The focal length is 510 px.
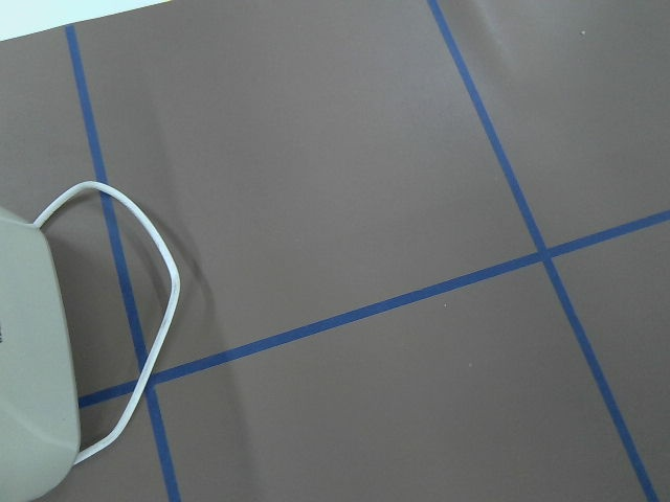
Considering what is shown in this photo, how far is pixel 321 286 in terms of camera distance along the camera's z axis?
0.483m

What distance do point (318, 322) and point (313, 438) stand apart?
0.333 feet

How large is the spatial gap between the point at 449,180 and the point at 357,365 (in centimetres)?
20.4

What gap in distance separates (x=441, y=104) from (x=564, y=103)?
13.4cm

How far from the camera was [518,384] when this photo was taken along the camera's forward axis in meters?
0.466

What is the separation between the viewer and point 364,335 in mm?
472

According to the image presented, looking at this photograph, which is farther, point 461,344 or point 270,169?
point 270,169

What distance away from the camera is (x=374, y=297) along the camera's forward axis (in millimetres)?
482

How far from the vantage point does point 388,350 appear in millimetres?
470

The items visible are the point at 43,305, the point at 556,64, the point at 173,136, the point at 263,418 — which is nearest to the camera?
the point at 43,305

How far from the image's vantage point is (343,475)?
0.440 metres

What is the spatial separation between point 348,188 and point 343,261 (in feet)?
0.247

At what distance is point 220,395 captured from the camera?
452 millimetres

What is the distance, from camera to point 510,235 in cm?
50.4

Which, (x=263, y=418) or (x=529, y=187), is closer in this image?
(x=263, y=418)

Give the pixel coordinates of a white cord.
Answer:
(174, 280)

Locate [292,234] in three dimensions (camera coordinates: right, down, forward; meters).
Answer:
(-0.082, -0.015, 0.494)

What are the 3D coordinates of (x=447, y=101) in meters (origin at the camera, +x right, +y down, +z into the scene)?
(0.073, -0.157, 0.540)
